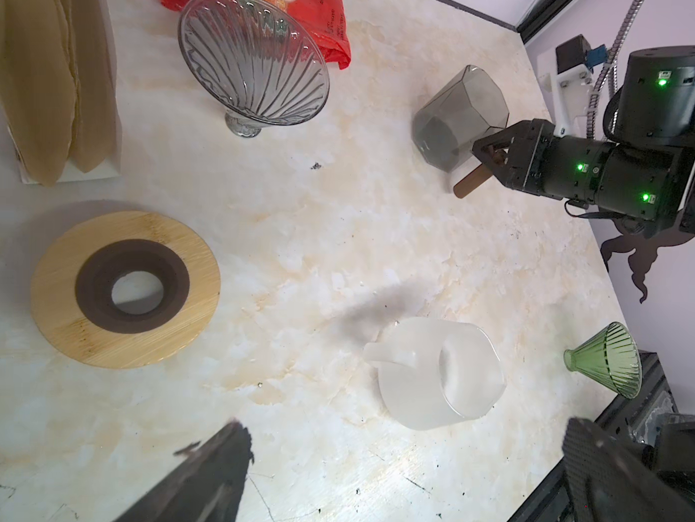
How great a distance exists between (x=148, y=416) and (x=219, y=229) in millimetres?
138

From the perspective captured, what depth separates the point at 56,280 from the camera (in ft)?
0.792

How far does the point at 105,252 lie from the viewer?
255mm

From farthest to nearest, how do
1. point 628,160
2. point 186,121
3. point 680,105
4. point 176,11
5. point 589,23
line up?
point 589,23 → point 176,11 → point 186,121 → point 628,160 → point 680,105

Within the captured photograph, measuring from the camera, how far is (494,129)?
381 millimetres

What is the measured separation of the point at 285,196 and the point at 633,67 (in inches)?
12.21

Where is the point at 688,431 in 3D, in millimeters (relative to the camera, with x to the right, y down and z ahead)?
(420, 198, 353)

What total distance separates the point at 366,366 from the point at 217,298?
5.93 inches

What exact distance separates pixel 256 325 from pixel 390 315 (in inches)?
5.33

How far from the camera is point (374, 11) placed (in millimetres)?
475

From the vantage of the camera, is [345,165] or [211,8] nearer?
[211,8]

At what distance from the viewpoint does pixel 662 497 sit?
57 millimetres

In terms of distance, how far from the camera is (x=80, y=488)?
24.1 cm

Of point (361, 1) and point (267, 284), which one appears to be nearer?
point (267, 284)

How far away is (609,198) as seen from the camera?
263 mm

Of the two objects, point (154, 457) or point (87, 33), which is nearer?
point (87, 33)

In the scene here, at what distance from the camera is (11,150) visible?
0.891ft

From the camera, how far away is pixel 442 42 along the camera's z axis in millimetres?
534

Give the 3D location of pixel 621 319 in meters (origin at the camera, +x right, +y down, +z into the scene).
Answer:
(0.539, 0.109, 0.581)

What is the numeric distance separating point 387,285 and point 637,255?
0.603m

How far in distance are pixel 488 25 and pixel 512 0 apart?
107mm

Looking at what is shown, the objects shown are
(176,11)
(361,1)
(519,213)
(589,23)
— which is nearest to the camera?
(176,11)

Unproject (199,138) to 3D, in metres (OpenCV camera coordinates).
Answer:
(-0.127, -0.103, 0.325)
